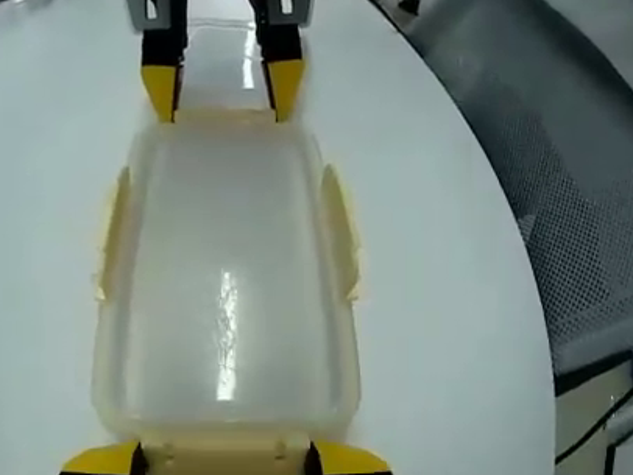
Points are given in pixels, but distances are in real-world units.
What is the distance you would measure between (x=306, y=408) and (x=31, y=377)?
0.125 meters

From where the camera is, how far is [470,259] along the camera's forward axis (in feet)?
0.607

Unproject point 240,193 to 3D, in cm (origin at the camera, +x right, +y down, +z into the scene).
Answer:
(-3.6, -2.1, 15.6)

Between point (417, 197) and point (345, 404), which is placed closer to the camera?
point (345, 404)

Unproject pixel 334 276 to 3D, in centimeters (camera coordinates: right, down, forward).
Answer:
(0.8, 1.7, 14.4)

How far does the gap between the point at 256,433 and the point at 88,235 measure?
128 millimetres

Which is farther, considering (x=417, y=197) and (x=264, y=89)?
(x=264, y=89)

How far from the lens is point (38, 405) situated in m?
0.091

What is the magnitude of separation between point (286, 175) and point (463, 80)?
0.332 metres

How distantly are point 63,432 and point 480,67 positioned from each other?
0.497 meters

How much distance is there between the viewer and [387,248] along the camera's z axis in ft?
0.570

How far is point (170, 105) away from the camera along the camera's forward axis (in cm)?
17.0

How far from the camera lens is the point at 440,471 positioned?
0.118 metres

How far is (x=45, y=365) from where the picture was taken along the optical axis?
10.2 centimetres

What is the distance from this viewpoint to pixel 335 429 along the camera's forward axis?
0.112m

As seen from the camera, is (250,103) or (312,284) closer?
(312,284)

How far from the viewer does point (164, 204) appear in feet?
0.471

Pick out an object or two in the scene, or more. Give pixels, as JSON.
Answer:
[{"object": "clear plastic food container", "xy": [223, 295]}, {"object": "grey mesh chair", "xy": [593, 193]}]
